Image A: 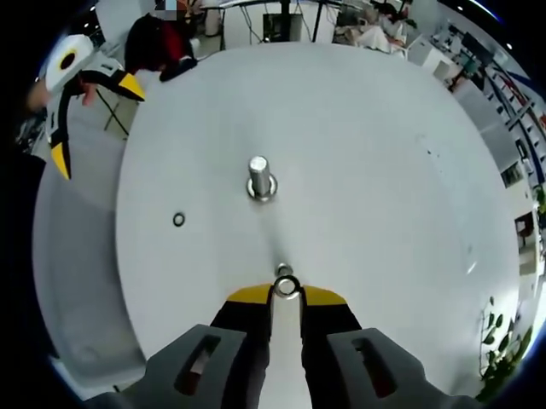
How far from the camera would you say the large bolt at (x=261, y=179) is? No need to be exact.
17 cm

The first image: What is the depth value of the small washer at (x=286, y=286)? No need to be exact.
13 cm

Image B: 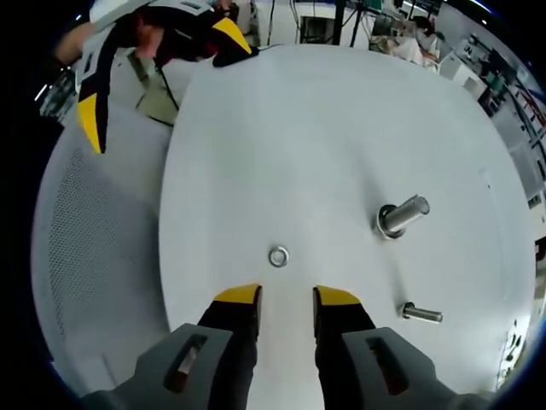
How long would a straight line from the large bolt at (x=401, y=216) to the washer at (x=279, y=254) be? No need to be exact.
11 cm

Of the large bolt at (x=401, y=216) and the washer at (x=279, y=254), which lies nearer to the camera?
the large bolt

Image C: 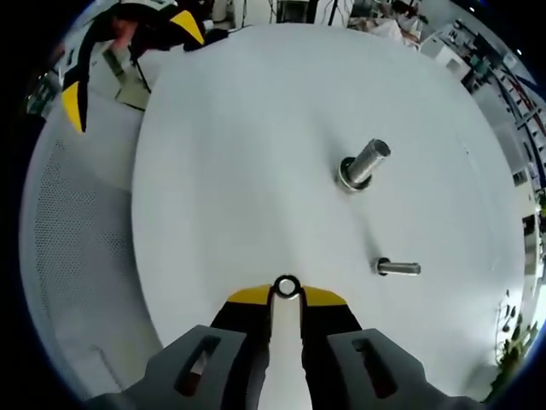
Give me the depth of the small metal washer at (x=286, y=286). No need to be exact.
13 cm

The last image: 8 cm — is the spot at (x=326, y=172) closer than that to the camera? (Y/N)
N

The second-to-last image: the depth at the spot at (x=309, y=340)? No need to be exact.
13 cm

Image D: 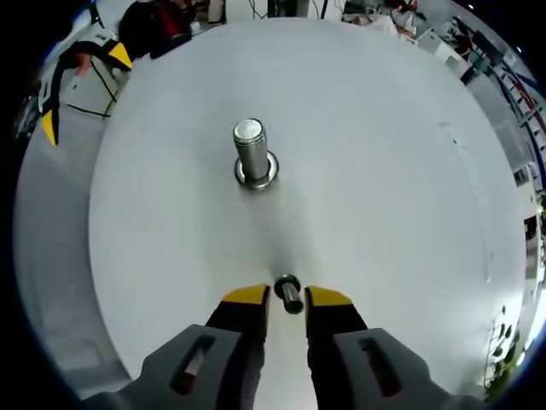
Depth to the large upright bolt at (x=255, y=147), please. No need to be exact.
10 cm

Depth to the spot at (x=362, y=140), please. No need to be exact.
17 cm

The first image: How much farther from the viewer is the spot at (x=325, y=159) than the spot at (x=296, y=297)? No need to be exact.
6 cm

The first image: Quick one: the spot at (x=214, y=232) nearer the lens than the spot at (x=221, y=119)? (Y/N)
Y

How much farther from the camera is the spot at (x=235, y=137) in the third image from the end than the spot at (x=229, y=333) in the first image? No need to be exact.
15 cm

